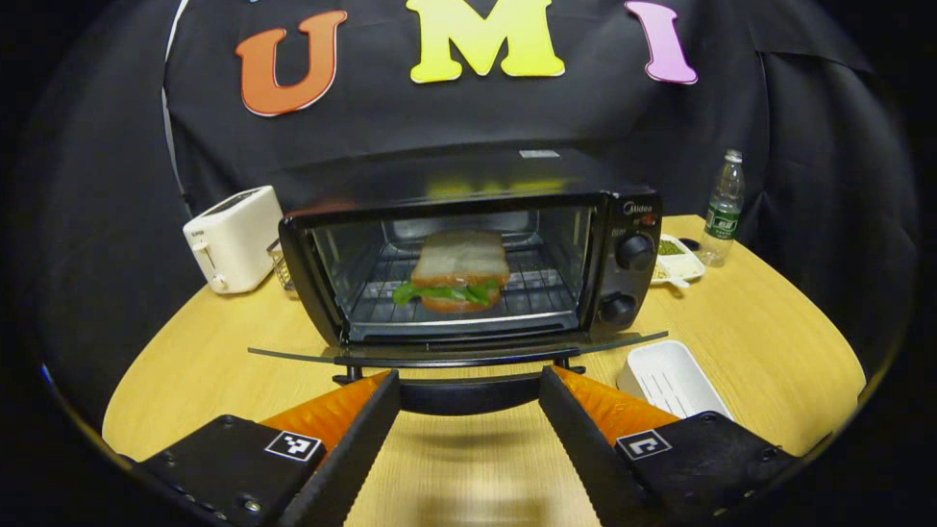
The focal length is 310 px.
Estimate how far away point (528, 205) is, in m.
0.221
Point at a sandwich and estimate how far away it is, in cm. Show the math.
Position in the image: (462, 273)
Edges: (412, 271), (509, 271)
Size in the image = 509 - 412 = 97 px
True size: about 9.7 cm
Depth = focal length * true size / size in the image = 310 * 9.7 / 97 = 31.0 cm
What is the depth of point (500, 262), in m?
0.315
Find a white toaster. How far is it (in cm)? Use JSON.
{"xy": [232, 230], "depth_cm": 37.7}
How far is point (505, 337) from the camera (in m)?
0.290
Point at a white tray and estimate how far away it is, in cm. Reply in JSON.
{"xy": [663, 377], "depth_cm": 23.5}
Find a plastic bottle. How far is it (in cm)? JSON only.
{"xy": [727, 194], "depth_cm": 33.4}
